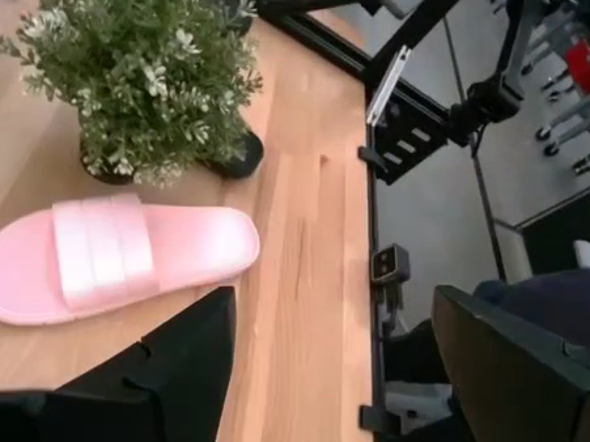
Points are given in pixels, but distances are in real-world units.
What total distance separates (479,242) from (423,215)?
0.463 metres

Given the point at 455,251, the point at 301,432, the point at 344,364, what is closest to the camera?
the point at 301,432

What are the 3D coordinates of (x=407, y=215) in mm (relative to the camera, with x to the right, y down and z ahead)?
(584, -30, 2201)

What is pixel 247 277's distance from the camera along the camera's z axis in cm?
46.7

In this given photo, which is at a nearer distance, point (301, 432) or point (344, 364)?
point (301, 432)

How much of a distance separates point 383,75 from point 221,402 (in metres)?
0.792

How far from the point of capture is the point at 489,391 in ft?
0.260

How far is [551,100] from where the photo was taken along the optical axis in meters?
4.464

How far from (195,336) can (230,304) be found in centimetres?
2.1

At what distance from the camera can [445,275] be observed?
2144mm

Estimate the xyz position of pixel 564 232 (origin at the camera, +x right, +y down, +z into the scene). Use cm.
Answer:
(158.4, 6.6, 246.6)

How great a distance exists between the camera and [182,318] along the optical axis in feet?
0.278

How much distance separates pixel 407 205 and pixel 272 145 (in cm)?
176.4

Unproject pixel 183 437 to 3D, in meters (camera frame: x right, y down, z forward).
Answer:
(-0.018, 0.035, 0.069)

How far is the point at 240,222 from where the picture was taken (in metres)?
0.474

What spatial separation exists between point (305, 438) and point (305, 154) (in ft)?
1.222

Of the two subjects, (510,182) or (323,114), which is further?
(510,182)

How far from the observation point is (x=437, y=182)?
2.520 m

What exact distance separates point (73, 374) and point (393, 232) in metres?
1.852

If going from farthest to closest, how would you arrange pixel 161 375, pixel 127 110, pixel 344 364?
pixel 344 364
pixel 127 110
pixel 161 375

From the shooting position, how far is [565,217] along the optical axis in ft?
8.126

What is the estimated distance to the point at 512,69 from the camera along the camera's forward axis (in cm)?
82.7

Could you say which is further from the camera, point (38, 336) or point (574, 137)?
point (574, 137)
